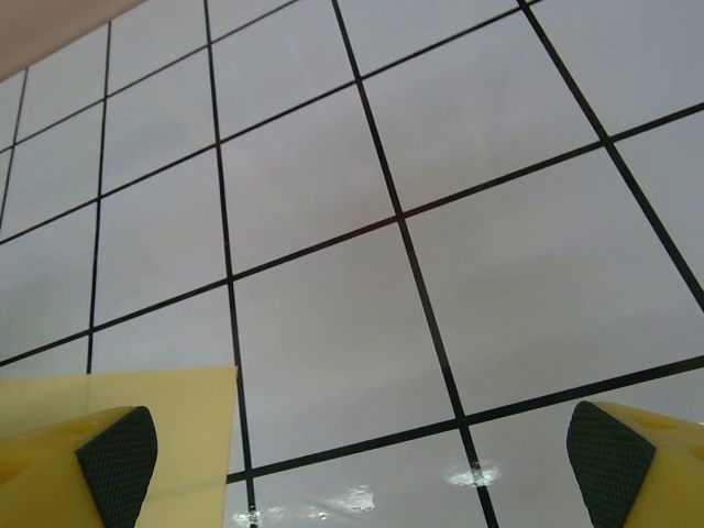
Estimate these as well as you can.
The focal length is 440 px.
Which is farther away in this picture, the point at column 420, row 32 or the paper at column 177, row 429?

the point at column 420, row 32

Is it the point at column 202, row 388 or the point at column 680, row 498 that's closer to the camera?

the point at column 680, row 498

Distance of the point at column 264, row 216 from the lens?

approx. 249 millimeters

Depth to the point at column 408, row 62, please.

approx. 253 millimeters

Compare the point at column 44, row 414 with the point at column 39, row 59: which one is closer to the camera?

the point at column 44, row 414

